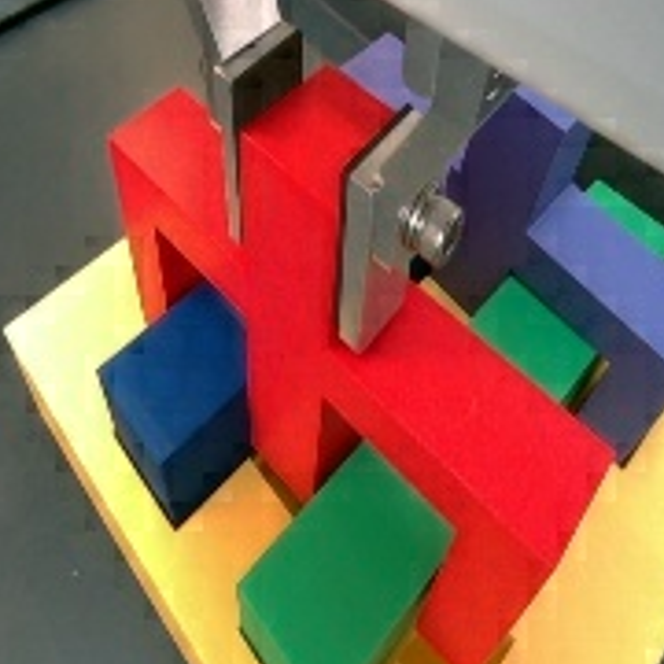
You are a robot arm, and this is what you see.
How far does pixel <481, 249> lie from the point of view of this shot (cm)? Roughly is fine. Roughly 23 cm from the viewpoint.
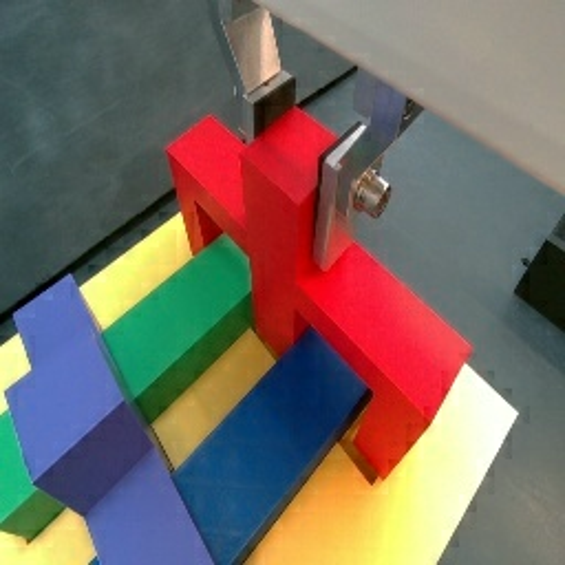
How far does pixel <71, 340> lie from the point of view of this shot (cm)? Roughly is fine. Roughly 12 cm from the viewpoint.
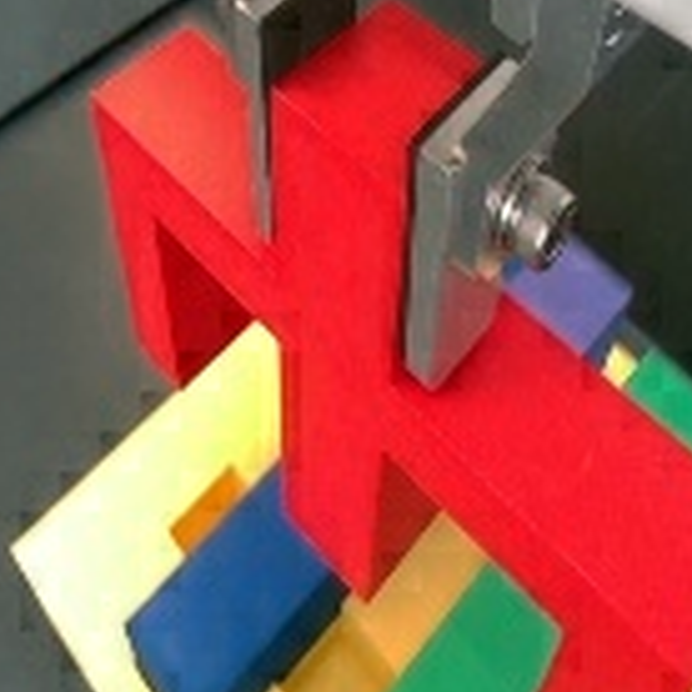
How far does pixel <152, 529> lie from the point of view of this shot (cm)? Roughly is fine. Roughly 30 cm from the viewpoint.
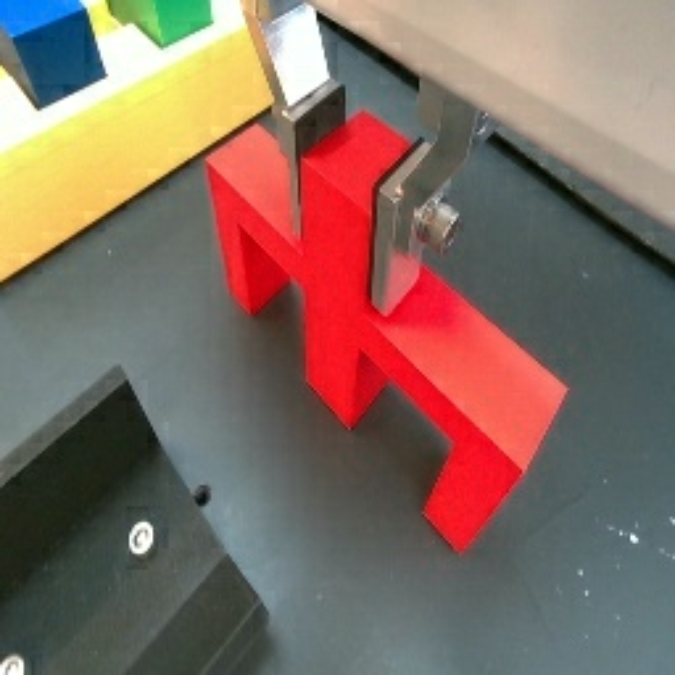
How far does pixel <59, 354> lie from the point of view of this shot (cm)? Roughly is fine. Roughly 21 cm from the viewpoint.
